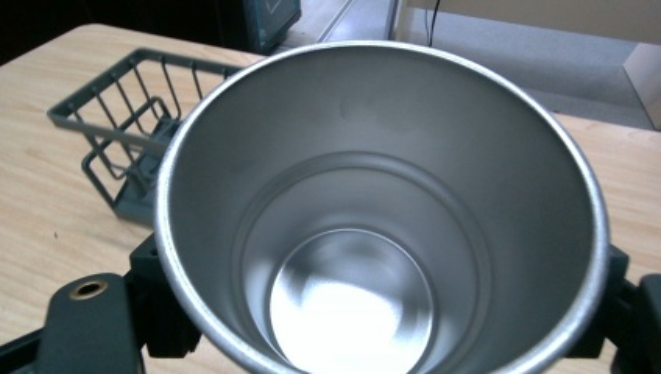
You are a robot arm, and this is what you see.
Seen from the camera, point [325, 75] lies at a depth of 0.073 meters.
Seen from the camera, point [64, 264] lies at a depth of 0.250 meters.
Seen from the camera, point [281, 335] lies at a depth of 0.093 meters.
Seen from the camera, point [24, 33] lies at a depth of 1.013 meters.
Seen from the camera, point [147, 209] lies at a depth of 0.266 meters.
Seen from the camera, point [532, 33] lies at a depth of 2.072 meters.
